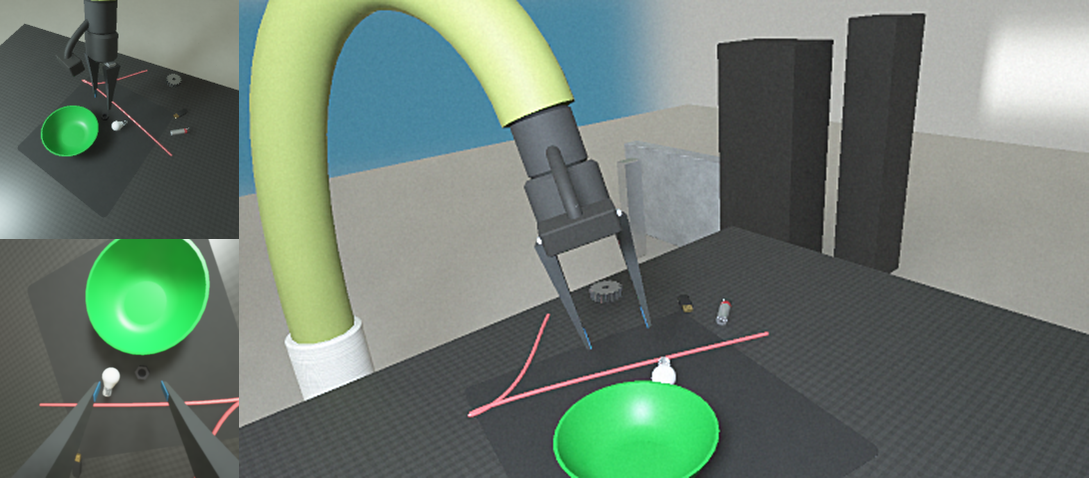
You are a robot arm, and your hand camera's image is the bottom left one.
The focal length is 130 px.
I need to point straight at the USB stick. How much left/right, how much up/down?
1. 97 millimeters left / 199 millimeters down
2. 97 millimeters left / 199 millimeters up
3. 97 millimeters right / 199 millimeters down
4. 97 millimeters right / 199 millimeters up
1
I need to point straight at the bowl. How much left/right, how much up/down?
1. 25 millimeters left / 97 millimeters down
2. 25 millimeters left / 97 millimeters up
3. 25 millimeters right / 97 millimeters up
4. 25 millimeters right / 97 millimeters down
3
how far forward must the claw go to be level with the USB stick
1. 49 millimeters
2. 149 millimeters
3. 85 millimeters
1
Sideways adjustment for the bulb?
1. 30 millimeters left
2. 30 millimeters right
1
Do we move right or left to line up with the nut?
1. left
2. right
2
